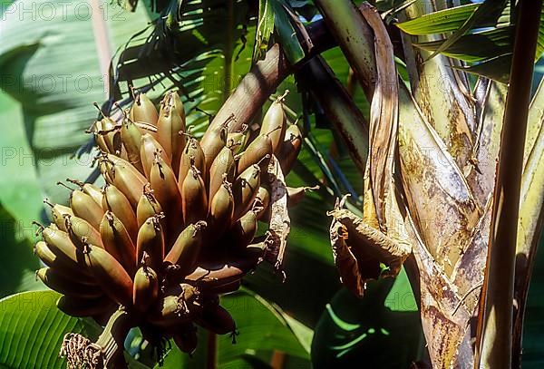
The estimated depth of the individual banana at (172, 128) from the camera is 6 feet.
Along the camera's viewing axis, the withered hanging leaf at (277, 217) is 6 feet out.
